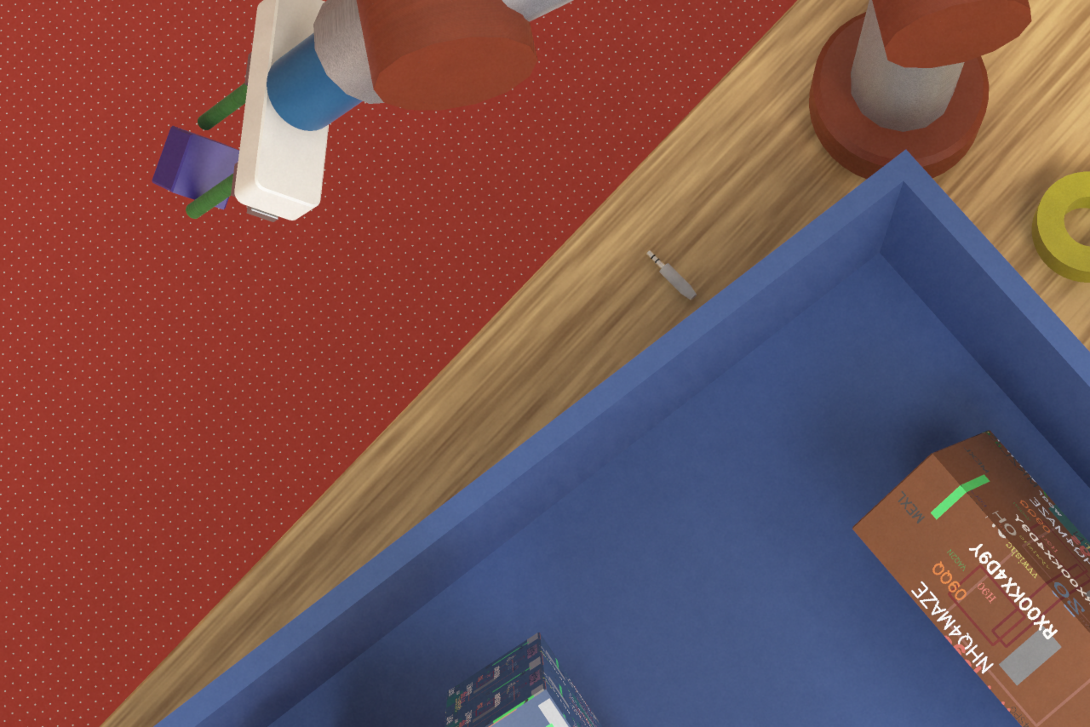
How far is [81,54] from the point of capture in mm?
2608

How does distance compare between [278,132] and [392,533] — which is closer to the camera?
[278,132]

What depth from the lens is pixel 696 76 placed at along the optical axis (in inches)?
102.17

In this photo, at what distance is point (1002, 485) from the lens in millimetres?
1428

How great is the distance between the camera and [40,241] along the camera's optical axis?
254.7 cm

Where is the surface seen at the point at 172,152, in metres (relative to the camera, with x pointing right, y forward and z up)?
(-0.211, 1.452, 0.119)

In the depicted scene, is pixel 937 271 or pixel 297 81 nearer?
pixel 297 81

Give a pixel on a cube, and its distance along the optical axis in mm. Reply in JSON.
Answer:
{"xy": [193, 164], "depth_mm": 1441}

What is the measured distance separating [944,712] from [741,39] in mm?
1257

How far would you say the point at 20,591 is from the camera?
2.44 m

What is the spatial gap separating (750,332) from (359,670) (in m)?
0.30

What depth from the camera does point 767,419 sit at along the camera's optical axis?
152.0cm

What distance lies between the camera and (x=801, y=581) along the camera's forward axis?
4.888ft

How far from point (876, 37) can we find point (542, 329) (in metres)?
0.27

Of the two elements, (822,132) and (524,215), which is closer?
(822,132)

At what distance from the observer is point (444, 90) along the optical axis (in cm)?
126.8

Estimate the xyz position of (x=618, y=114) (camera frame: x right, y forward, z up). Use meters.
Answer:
(0.074, 2.583, 0.250)

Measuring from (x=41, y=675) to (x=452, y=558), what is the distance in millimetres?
1080
